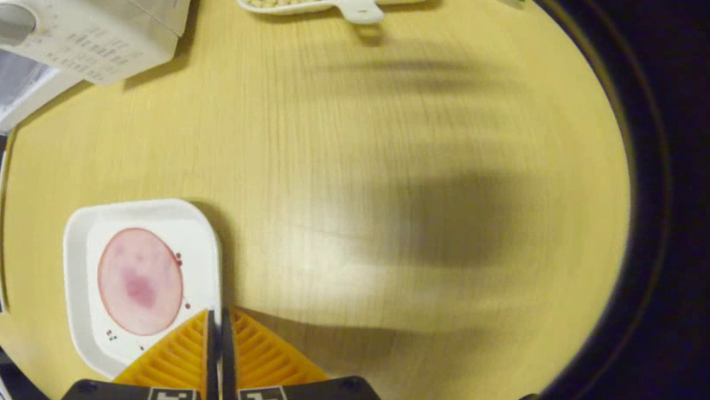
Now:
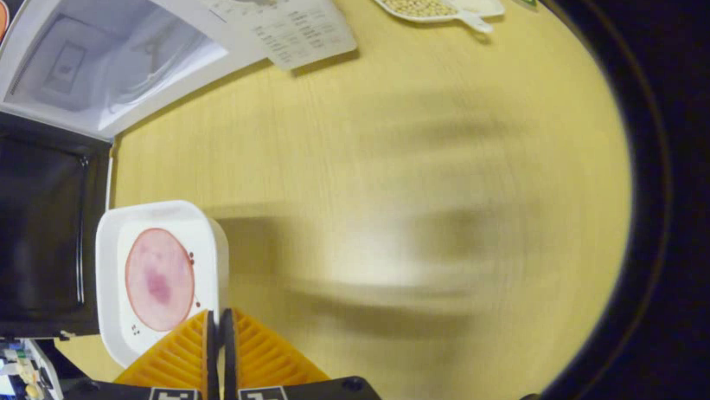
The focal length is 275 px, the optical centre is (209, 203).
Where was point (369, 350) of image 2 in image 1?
hidden
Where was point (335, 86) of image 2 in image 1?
[150, 102]
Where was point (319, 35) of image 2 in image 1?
[114, 51]
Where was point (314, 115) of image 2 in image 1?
[123, 135]
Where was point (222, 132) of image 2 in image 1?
[66, 141]
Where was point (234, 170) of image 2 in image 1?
[66, 181]
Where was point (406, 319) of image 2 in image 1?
hidden
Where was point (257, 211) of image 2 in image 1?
hidden
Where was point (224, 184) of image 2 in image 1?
[59, 194]
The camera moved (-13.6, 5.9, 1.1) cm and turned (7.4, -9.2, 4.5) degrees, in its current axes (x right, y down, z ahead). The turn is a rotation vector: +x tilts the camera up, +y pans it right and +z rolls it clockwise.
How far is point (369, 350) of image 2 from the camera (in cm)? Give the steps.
Same point in image 1: hidden, so can't triangulate
Estimated depth ≈ 15.9 cm
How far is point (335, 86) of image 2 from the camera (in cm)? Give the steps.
Same point in image 1: (150, 102)
Lens distortion: too large to triangulate
Estimated depth ≈ 21.4 cm
